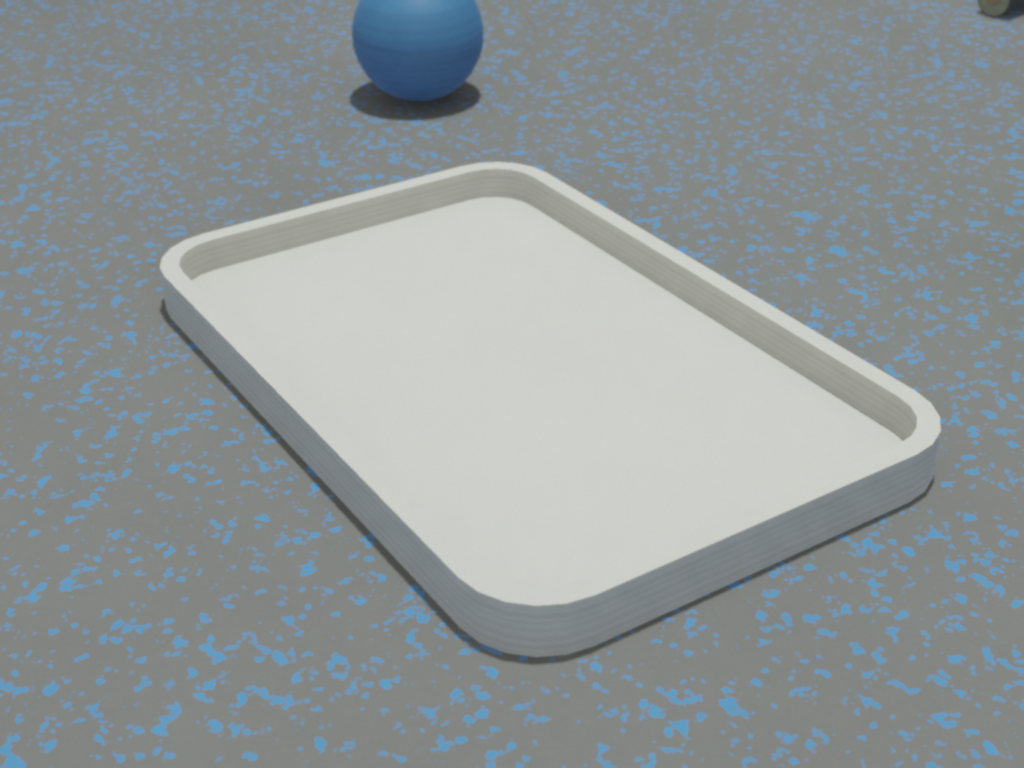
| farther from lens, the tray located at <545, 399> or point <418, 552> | the tray located at <545, 399> |
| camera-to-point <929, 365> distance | 33.9 cm |
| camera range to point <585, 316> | 35.4 cm |
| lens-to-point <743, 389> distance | 32.5 cm |
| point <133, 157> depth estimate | 44.9 cm |
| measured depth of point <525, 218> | 40.1 cm |
